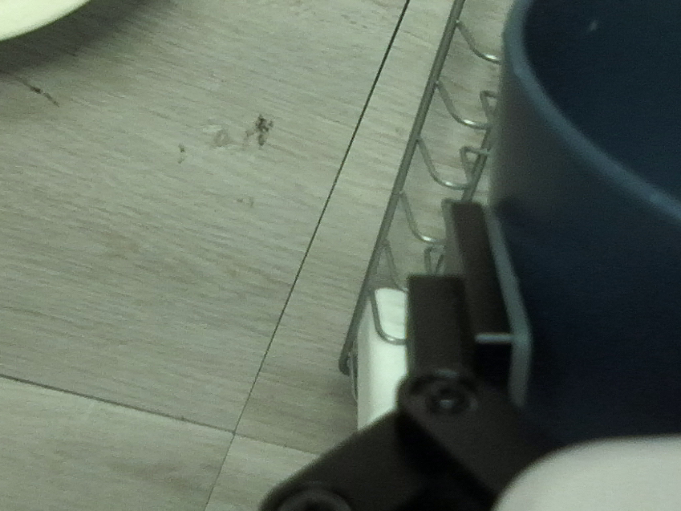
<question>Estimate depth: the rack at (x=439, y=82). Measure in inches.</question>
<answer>14.6</answer>
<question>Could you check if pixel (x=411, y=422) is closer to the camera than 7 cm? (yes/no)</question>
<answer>No</answer>
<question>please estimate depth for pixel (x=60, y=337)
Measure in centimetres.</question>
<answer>44.4</answer>
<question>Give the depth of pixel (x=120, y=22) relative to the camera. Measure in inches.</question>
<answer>14.1</answer>
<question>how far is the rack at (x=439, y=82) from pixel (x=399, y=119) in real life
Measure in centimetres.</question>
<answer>2.5</answer>
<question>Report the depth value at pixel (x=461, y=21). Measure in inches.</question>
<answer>14.0</answer>
